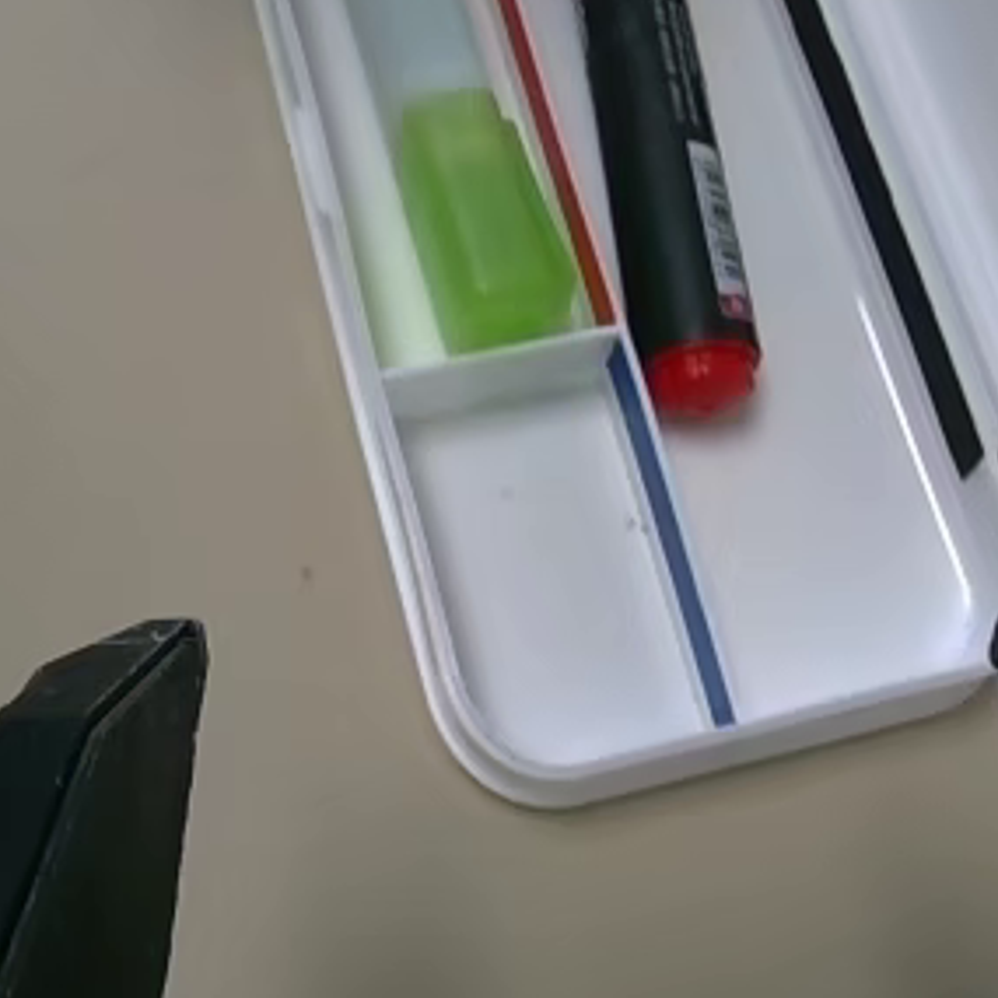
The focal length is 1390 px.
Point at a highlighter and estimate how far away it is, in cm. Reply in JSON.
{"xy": [495, 257], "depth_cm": 20.0}
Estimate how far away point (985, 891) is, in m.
0.20
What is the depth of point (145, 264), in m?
0.22
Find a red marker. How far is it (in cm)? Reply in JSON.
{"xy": [691, 309], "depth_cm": 20.1}
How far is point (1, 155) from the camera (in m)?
0.22
